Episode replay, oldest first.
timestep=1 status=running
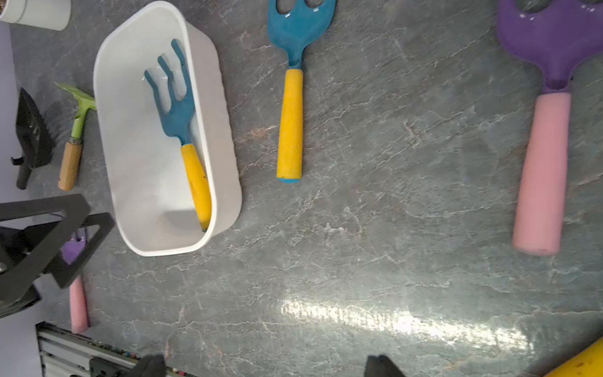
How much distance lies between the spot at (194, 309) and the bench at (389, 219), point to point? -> Roughly 27.4cm
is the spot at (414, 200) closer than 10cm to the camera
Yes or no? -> No
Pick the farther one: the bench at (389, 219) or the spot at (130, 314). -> The spot at (130, 314)
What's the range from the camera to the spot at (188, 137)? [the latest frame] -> Roughly 37.0cm
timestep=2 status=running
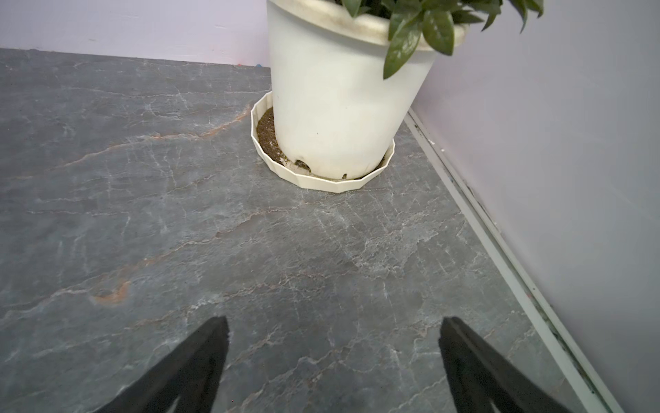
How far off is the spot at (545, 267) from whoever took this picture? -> Roughly 23.9cm
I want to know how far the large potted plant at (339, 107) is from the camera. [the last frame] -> Roughly 16.1cm
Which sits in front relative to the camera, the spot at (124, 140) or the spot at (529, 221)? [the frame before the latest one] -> The spot at (529, 221)
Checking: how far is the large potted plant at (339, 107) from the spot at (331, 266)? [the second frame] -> Roughly 11.4cm
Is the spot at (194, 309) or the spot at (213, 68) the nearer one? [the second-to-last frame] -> The spot at (213, 68)
